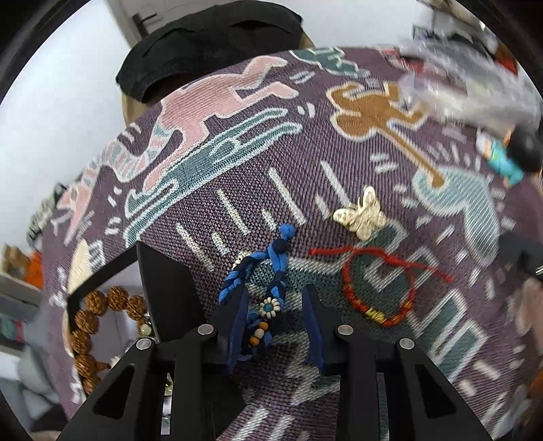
Ranking pixel (302, 210) and pixel (170, 91) by distance from the camera, which comes out farther? -> Comparing how far pixel (302, 210) and pixel (170, 91) are from the camera, the farther is pixel (170, 91).
What's the as-the-crow-flies distance from pixel (145, 373) to pixel (170, 91)? No need to be exact. -> The distance of pixel (145, 373) from pixel (170, 91) is about 0.51 metres.
I'd like the distance from the camera to pixel (145, 373). No need to be exact. -> The distance from the camera to pixel (145, 373) is 0.05 metres.
Let me know the depth of pixel (357, 245). No need to be exact. -> Pixel (357, 245) has a depth from the camera of 0.14 metres.
Give me the range from the camera to pixel (164, 154). No need to be exact. -> The camera is separated from pixel (164, 154) by 0.22 metres.
does pixel (307, 103) exceed 0.5 metres in distance from the camera
(Y/N) -> N
Along the viewing direction, how far away is pixel (281, 393)? No need to be exact. -> The z-distance from the camera to pixel (281, 393) is 0.11 metres.
